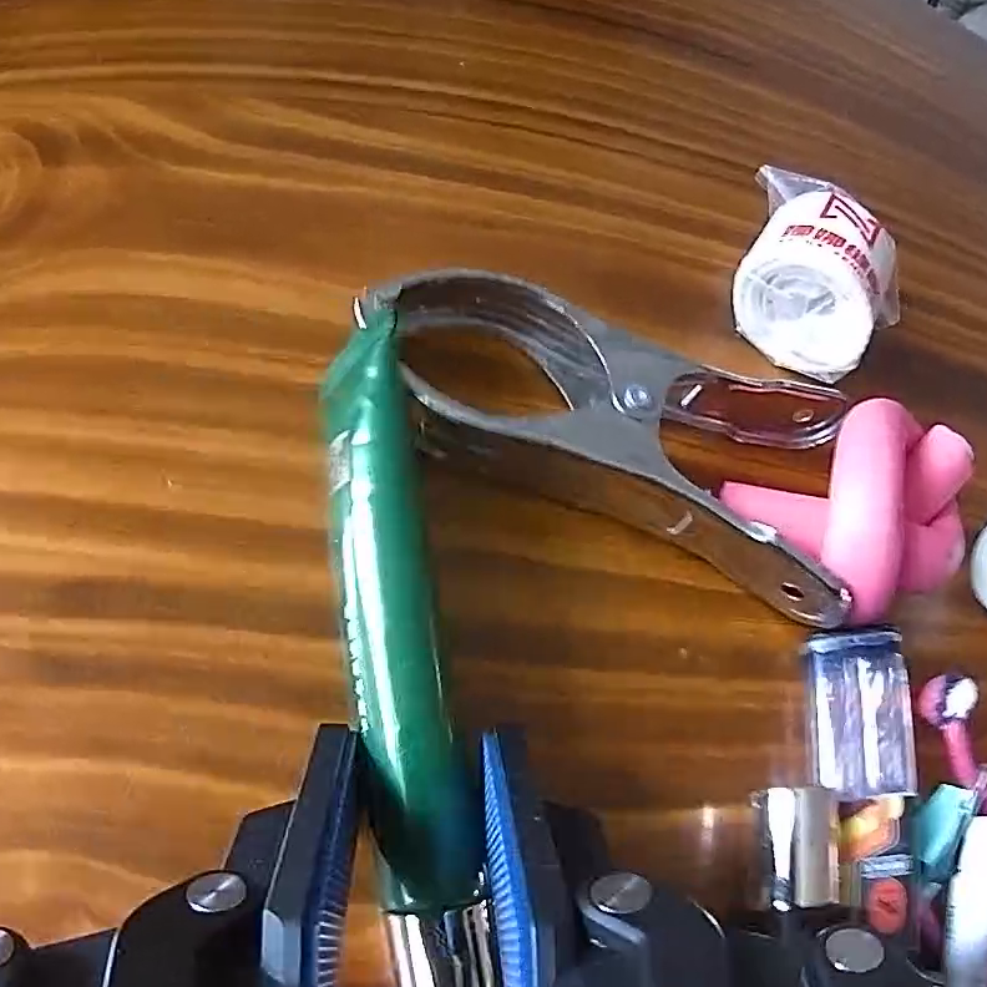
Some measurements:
Operator: Horizontal direction for moving the metal clip at (x=597, y=455) to the green tube at (x=424, y=815)? (left/right)
Robot: Left.
Operator: Does the green tube at (x=424, y=815) measure under 3 cm across?
Robot: Yes.
